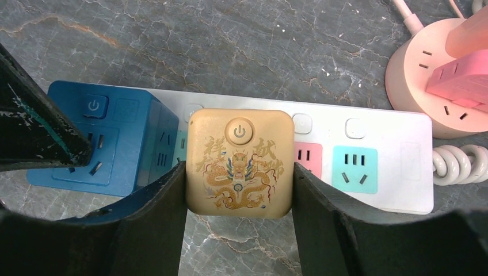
Input: Shifting the tan cube plug which way, right or left in the camera view, would widen the horizontal gap between it and the white power strip?
Options: left | right
Output: left
Input: In the camera's image, would moving the tan cube plug straight to the left head it toward the white power strip?
Options: no | yes
Output: no
